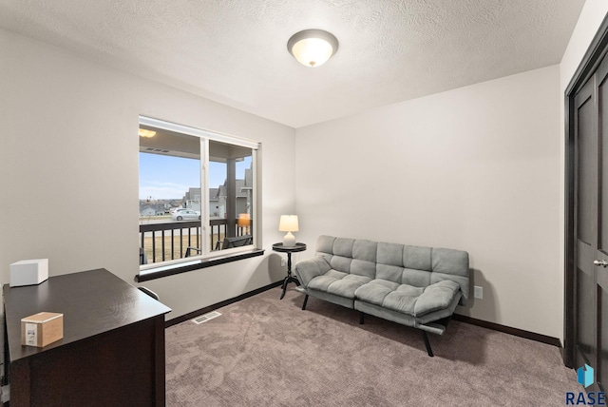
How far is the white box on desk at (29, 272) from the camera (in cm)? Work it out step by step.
Edges: (9, 274), (48, 271)
Physical span ≈ 25.5 cm
Span in the image = √((48 − 9)² + (274 − 271)²) = 39 px
Focal length ≈ 270 px
Depth = focal length × physical span ÷ span in the image = 270 × 25.5 ÷ 39 = 176.5 cm
